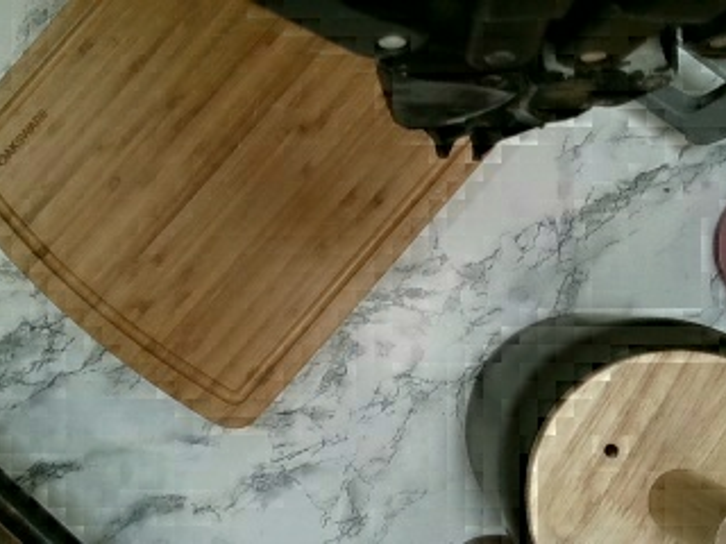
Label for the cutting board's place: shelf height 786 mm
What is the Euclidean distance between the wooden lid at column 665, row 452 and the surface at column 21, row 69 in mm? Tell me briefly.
470 mm
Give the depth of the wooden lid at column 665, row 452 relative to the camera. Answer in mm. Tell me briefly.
332 mm or so.
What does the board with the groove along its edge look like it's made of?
Wood, probably bamboo
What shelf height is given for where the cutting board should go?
786 mm
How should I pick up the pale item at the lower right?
Grip the knob on top and lift it straight up.
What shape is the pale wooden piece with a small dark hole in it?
Round, like a disc
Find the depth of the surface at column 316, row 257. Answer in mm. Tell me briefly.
Roughly 481 mm.
